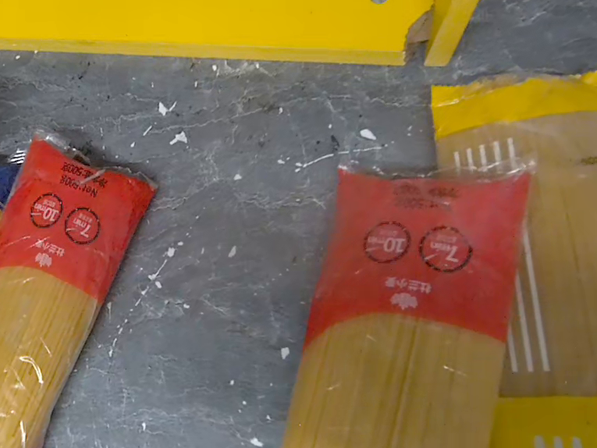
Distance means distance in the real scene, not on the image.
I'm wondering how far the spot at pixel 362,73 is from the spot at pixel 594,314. 17.0cm
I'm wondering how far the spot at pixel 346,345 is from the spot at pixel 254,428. 6.5cm
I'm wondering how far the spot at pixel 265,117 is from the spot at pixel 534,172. 14.0cm
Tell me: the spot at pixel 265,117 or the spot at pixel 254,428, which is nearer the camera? the spot at pixel 254,428
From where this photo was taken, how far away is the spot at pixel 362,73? 35.9cm
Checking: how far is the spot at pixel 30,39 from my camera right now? 34.9cm
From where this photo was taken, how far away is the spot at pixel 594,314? 28.4cm
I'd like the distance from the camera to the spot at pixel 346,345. 27.0cm
